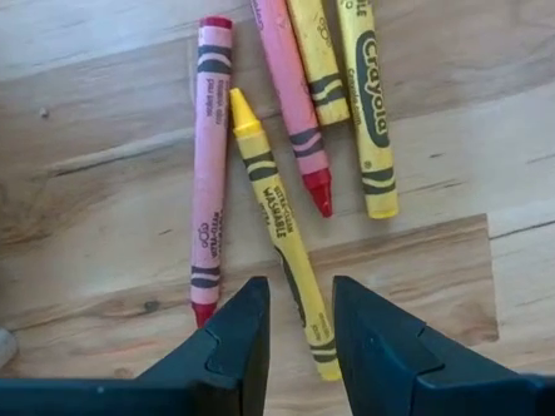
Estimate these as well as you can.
**Question:** Would advancing the gripper 30 millimeters along its pointing direction leave the fingertips short of the point level with the yellow crayon located at column 252, row 137? Yes or no?
**Answer:** no

**Question:** Which sideways direction is away from the pink crayon located at column 212, row 87 for the gripper, left or right?
**Answer:** right

**Question:** if the gripper shifts left, is it moving toward the yellow crayon located at column 252, row 137? Yes or no?
**Answer:** yes

